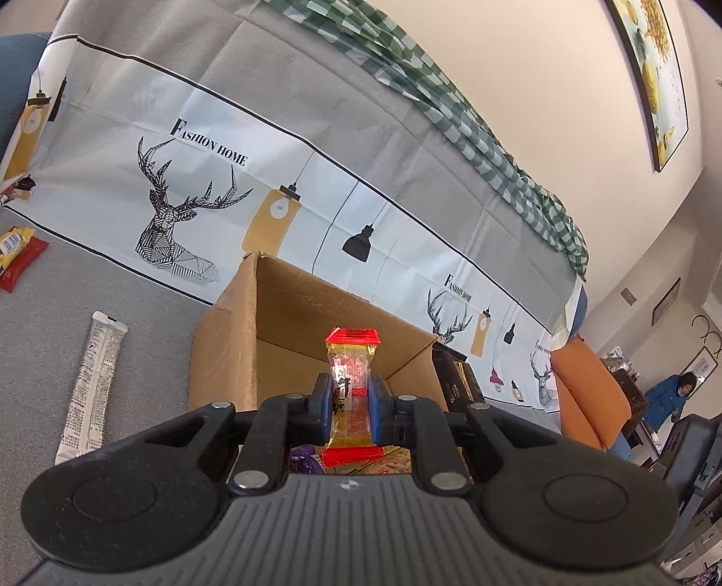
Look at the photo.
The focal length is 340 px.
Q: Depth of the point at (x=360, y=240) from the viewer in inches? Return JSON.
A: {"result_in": 23.6}
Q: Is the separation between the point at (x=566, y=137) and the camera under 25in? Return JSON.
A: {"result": false}
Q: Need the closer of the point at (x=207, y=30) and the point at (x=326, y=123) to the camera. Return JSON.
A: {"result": "point at (x=207, y=30)"}
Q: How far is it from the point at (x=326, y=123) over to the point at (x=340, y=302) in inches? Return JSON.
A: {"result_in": 12.1}
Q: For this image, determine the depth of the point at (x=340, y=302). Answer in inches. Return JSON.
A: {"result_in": 14.0}
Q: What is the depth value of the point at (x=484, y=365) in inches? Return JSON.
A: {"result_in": 33.5}
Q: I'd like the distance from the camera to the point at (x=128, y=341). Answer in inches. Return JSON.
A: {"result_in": 10.7}
